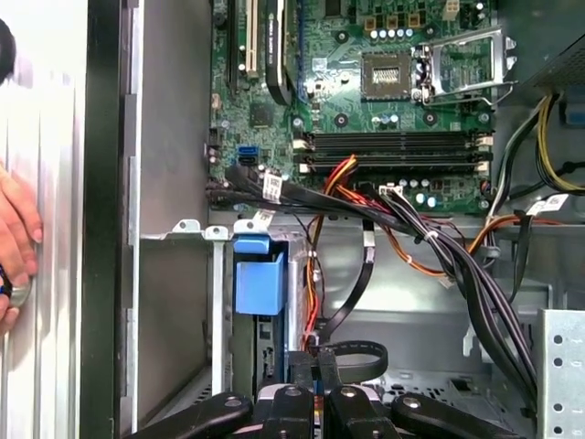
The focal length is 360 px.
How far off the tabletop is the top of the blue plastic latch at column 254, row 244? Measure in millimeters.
160
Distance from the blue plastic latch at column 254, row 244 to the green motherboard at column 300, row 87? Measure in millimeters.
183
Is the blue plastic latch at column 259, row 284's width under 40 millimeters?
Yes
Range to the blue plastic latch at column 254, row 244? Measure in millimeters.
180
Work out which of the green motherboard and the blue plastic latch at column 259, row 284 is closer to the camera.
blue plastic latch
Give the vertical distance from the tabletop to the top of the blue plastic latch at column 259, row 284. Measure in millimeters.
157
